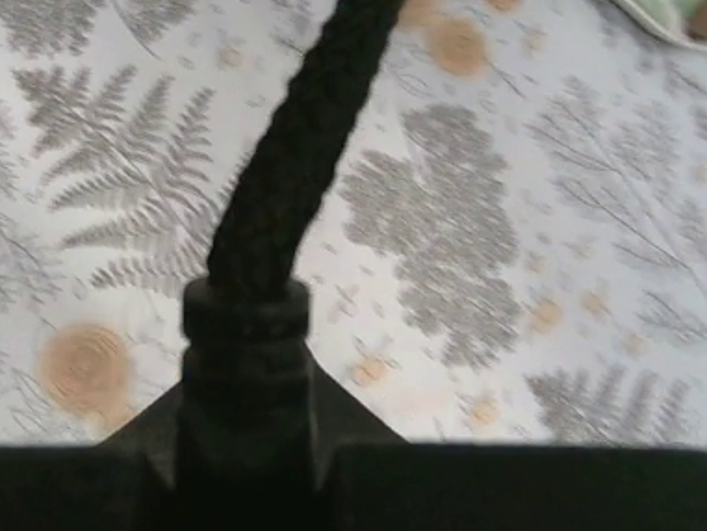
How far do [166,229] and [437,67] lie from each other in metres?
0.157

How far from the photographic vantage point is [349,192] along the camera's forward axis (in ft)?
1.164

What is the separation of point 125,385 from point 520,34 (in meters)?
0.263

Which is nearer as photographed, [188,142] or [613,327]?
[188,142]

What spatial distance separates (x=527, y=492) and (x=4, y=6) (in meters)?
0.346

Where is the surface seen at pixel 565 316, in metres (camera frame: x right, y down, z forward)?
(0.106, 0.025, 0.386)

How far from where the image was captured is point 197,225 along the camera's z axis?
13.12 inches

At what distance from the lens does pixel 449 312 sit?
1.208 ft

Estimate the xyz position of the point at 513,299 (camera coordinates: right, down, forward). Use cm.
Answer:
(7.9, 1.7, 37.8)

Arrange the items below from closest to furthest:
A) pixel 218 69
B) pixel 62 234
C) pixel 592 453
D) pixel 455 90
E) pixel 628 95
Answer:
pixel 592 453, pixel 62 234, pixel 218 69, pixel 455 90, pixel 628 95

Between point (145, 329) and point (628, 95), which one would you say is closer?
point (145, 329)

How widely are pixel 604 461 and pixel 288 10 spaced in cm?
34.2

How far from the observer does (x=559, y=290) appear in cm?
38.5

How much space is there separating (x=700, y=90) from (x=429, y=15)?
158 mm

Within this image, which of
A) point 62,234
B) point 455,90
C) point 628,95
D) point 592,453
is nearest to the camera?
point 592,453

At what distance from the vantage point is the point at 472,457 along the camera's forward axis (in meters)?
0.034

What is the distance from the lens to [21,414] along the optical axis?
0.310 metres

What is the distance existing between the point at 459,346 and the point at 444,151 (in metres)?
0.097

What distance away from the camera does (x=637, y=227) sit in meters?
0.399

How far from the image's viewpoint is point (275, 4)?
1.133ft

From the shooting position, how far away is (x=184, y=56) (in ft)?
1.091

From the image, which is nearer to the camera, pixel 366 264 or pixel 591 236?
pixel 366 264

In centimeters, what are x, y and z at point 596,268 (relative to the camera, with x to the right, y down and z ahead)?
(12.4, 0.1, 39.2)
